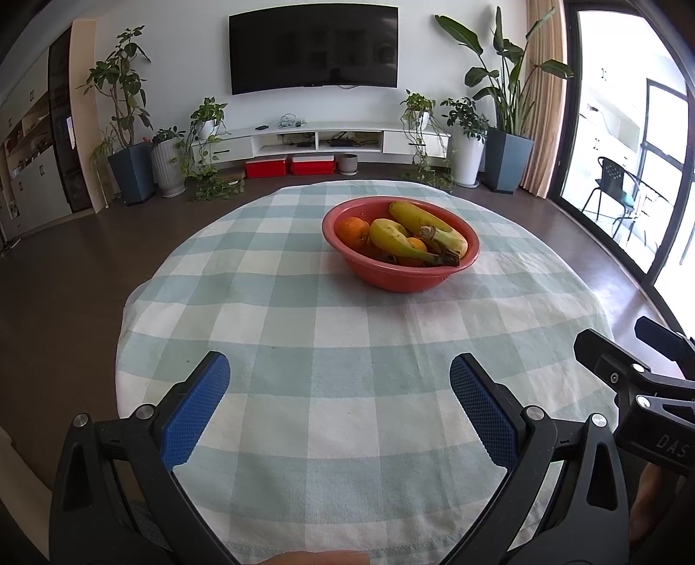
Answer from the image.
<question>camera to the surface at (252,240) distance pls
Answer in mm. No need to be exact. Format: JSON</question>
<answer>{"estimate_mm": 396}</answer>
<question>Please verify whether the lens is less than 70mm from the surface at (423,490). Format: JSON</question>
<answer>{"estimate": false}</answer>
<question>Tell me the distance from the camera to the surface at (454,75). Answer in mm. No need to be exact. Format: JSON</question>
<answer>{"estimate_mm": 1638}</answer>
<question>Estimate depth: the surface at (396,85). Answer in mm. No need to be exact. Format: JSON</question>
<answer>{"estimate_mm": 1727}</answer>
<question>how about the surface at (271,251), is it farther than 900mm from the camera
Format: JSON</question>
<answer>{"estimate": false}</answer>
